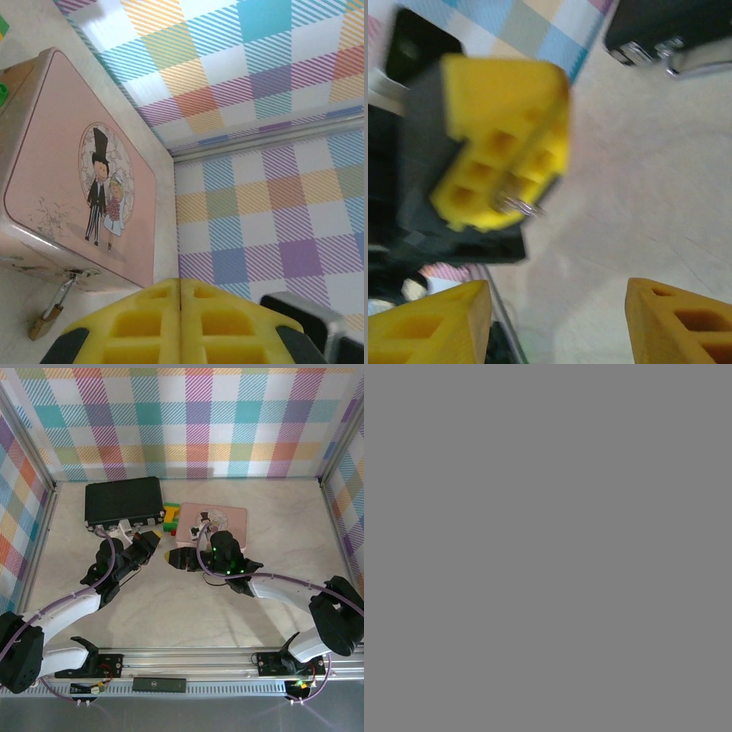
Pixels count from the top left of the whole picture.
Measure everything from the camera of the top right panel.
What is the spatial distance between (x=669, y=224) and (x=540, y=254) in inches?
9.13

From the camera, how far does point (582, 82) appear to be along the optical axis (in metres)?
0.57

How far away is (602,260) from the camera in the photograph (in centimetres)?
35.3

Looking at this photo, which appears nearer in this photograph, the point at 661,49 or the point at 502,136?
the point at 502,136

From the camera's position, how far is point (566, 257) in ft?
1.35

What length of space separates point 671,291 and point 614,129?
1.220 ft

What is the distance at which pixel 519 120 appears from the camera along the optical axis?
0.302 ft

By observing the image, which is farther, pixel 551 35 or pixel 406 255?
pixel 551 35

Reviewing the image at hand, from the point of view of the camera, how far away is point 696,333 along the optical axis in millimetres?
61

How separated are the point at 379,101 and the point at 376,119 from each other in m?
0.03

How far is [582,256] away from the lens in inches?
15.14

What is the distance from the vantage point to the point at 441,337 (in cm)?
6.1

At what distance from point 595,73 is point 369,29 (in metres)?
0.40

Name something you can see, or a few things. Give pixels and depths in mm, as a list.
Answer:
- small silvery key (520, 205): 115 mm

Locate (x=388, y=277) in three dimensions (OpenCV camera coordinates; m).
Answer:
(-0.080, 0.047, 0.146)

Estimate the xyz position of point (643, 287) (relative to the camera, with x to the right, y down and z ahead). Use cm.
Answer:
(2.6, 2.9, 8.1)

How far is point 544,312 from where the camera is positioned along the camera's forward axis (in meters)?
0.41

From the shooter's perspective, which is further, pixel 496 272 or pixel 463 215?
pixel 496 272
